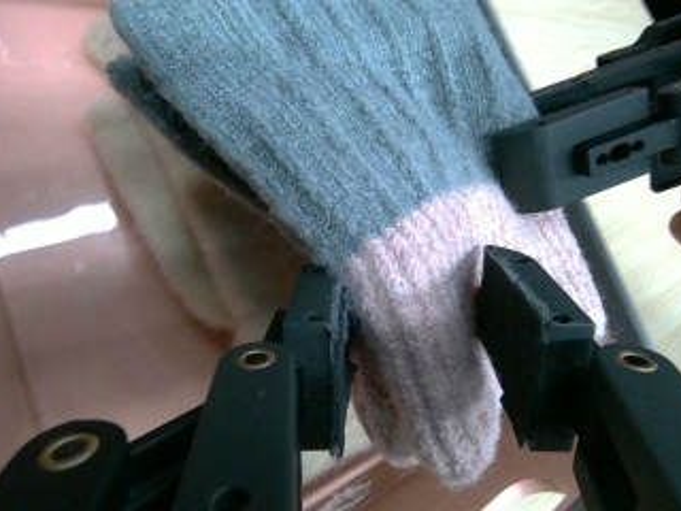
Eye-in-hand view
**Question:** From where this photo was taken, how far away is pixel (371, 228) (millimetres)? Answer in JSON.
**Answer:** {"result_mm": 88}

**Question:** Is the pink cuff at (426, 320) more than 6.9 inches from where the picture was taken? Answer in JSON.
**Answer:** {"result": false}

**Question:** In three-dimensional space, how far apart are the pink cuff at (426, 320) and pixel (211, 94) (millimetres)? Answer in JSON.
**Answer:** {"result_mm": 57}

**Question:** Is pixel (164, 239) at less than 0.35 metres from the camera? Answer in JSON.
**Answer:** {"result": true}

